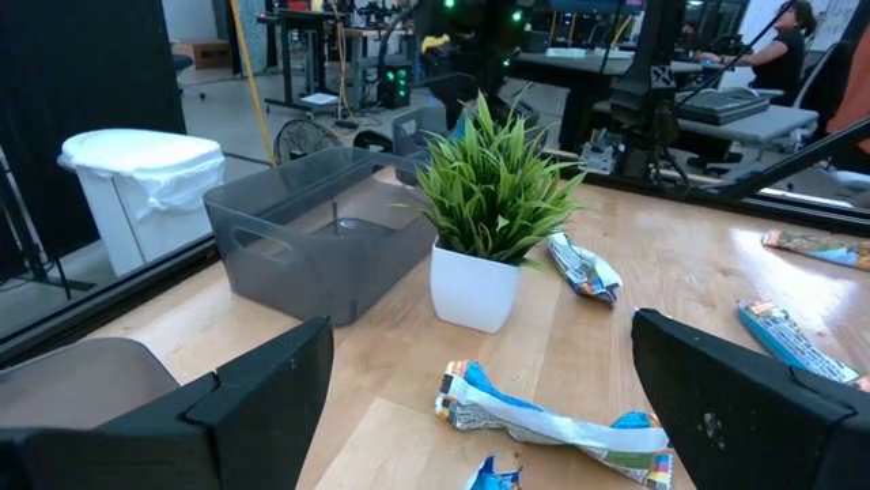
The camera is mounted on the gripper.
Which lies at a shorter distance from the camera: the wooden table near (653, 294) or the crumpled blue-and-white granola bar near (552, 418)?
The crumpled blue-and-white granola bar is closer.

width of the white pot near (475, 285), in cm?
Roughly 6.4 centimeters.

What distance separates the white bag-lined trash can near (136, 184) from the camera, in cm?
About 127.0 centimeters from the camera.

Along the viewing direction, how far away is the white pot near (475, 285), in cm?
Roughly 32.1 centimeters.

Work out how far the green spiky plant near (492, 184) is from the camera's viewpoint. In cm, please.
That's 29.7 centimeters.

